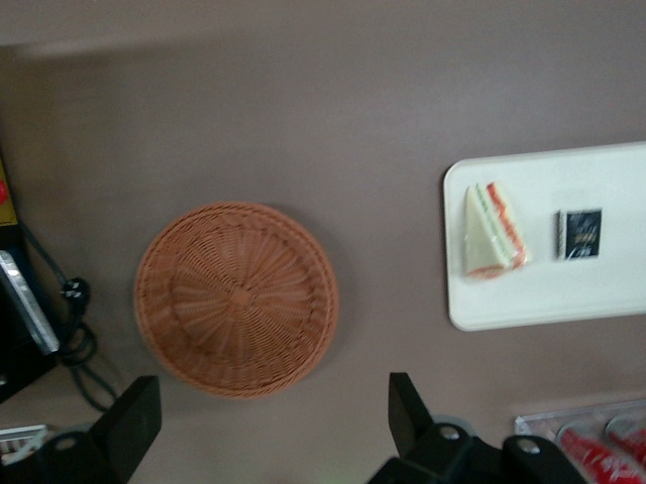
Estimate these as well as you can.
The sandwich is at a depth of 60 cm.
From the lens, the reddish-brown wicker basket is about 61 cm away.
